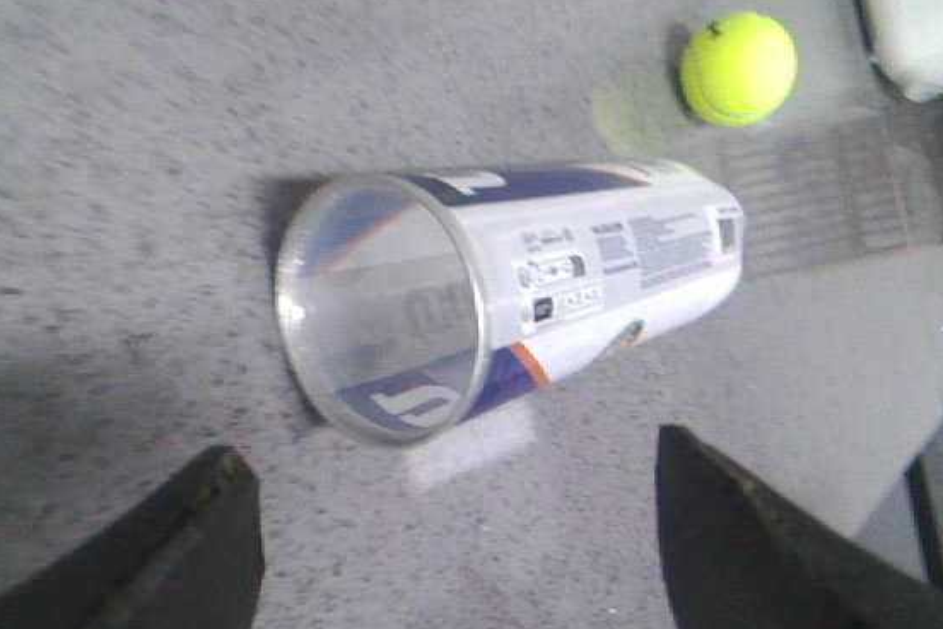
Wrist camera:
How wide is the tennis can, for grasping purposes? 6.4 cm
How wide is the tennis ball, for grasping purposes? 6.4 cm
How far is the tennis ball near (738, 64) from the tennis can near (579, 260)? 30.1 cm
